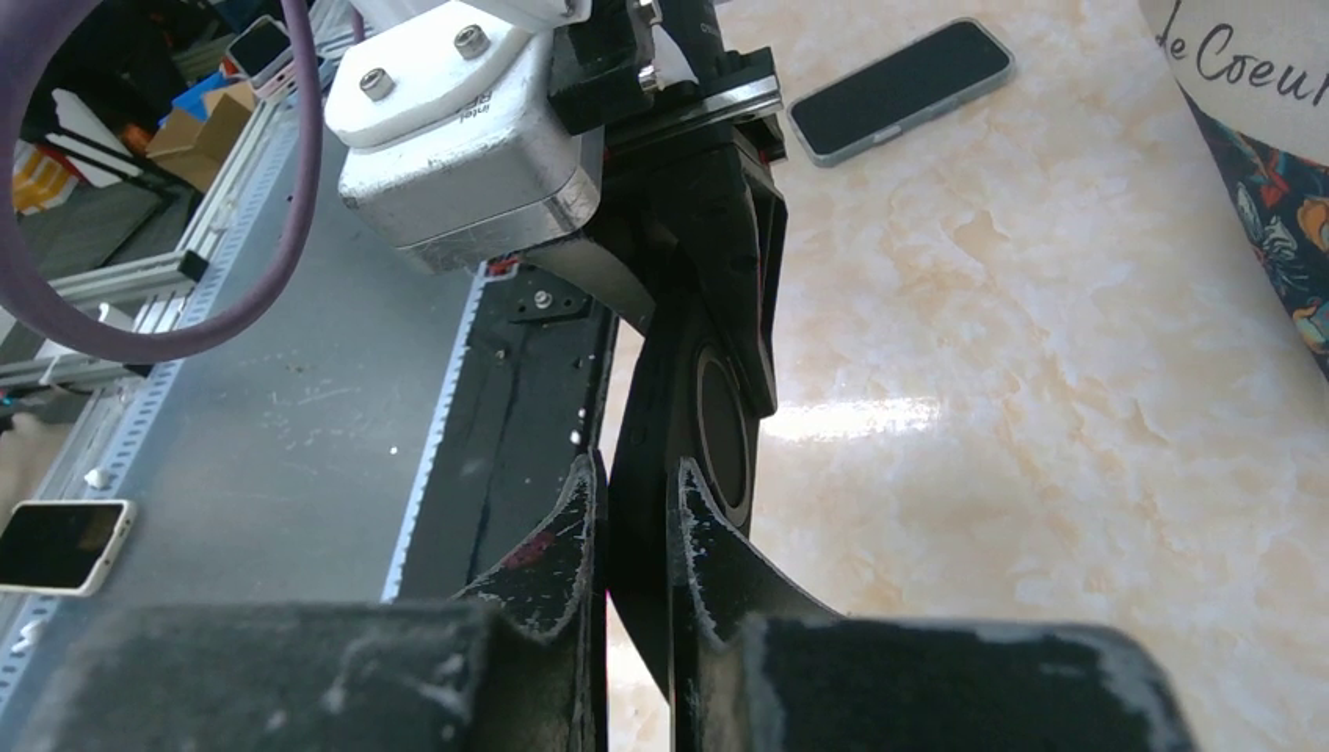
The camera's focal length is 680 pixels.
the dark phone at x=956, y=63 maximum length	15.1 centimeters
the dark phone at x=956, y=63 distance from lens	48.6 centimeters
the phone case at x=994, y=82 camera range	46.9 centimeters
